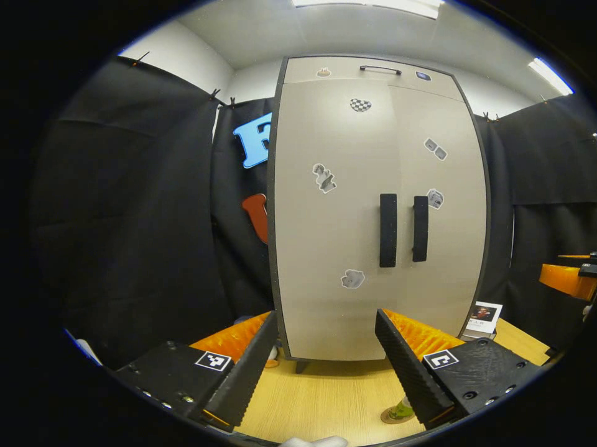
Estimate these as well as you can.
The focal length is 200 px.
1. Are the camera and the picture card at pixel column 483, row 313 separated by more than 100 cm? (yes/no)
No
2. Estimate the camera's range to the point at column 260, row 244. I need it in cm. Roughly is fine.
105 cm
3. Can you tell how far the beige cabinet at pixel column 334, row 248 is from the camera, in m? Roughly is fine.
0.38 m
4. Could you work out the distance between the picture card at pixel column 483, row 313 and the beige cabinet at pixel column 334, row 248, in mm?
712 mm
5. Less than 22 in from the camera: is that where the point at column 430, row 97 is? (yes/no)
Yes
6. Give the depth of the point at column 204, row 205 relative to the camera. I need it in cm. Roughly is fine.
91 cm
